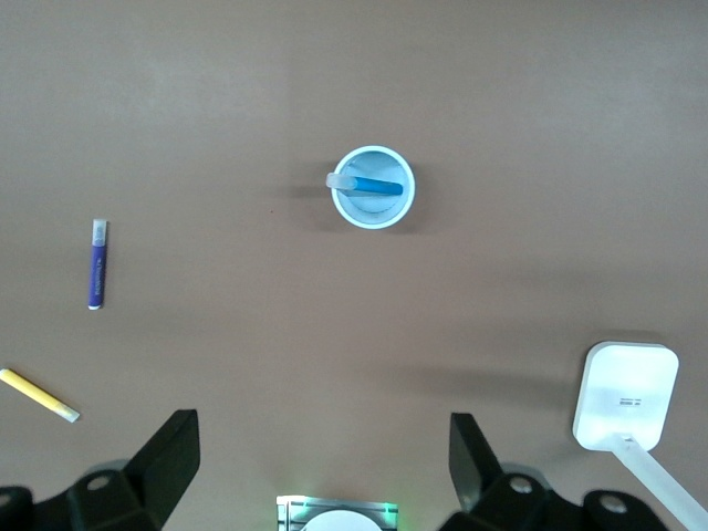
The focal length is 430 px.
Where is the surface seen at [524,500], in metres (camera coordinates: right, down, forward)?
(0.039, 0.054, 0.099)

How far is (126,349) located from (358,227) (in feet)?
1.302

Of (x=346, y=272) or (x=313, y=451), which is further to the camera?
(x=313, y=451)

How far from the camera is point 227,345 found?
0.630 m

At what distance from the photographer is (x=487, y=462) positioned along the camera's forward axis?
4.54 inches

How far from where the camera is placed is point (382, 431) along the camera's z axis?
65.3 cm

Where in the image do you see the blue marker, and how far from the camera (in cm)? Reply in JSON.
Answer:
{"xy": [371, 186], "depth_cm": 49.6}

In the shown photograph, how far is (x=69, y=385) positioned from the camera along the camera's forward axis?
662mm

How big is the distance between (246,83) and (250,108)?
31 millimetres

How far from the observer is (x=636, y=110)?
52.1cm

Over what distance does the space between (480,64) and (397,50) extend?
0.336 ft

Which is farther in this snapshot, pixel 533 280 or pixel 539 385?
pixel 539 385

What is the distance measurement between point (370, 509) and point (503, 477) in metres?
0.672

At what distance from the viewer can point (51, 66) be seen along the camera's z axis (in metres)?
0.544

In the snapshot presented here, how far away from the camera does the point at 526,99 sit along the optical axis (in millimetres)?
525

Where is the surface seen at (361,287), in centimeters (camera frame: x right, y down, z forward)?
(0.6, 2.8, 59.6)

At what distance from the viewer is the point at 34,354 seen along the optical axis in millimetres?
651

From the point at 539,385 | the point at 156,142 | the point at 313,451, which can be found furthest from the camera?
the point at 313,451
